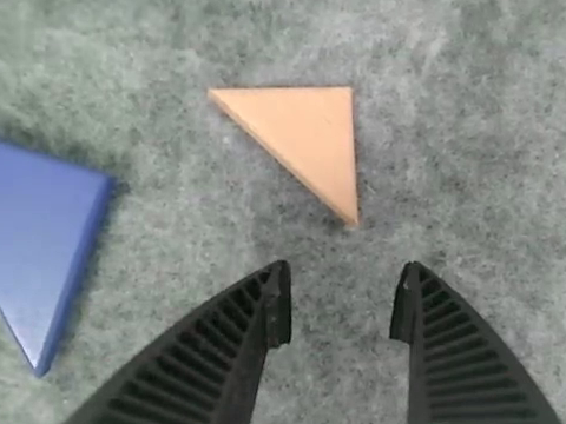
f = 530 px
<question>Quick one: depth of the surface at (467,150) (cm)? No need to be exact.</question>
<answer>14 cm</answer>
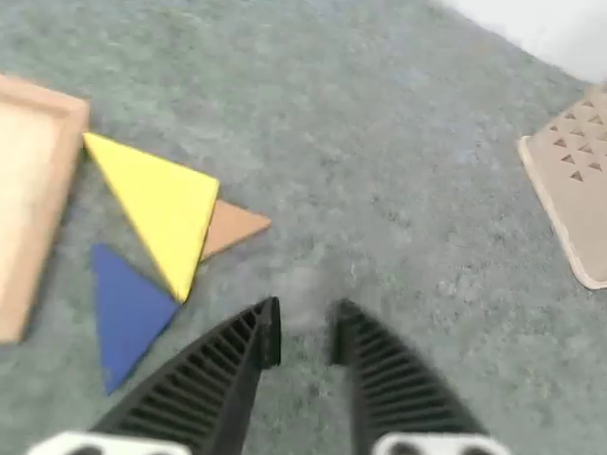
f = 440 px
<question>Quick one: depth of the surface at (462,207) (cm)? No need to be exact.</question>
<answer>31 cm</answer>
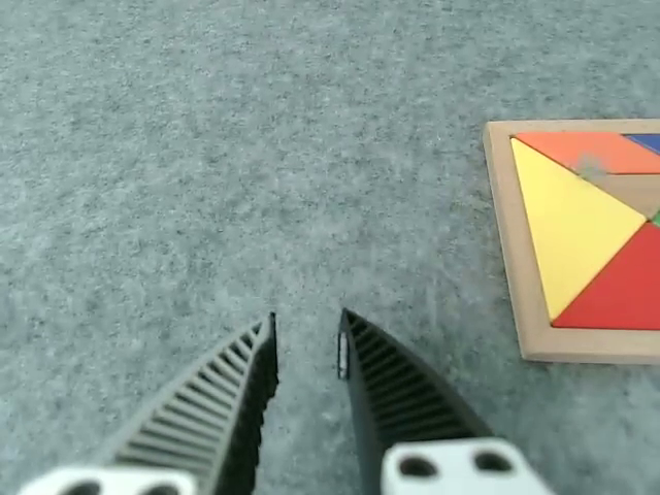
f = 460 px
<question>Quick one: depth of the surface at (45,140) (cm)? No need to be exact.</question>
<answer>25 cm</answer>
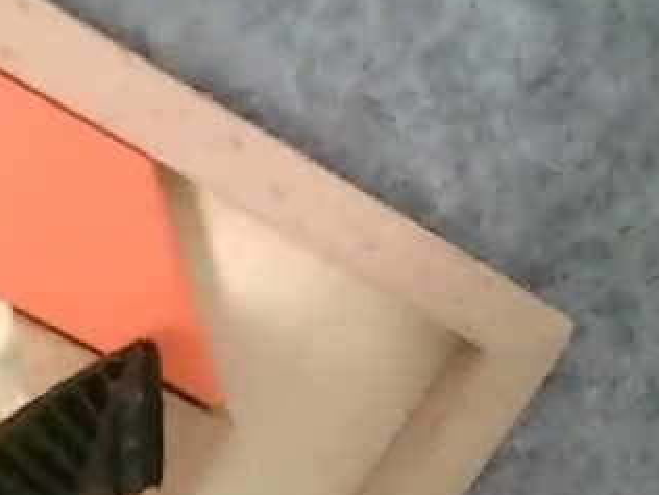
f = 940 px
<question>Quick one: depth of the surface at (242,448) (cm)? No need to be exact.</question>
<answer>14 cm</answer>
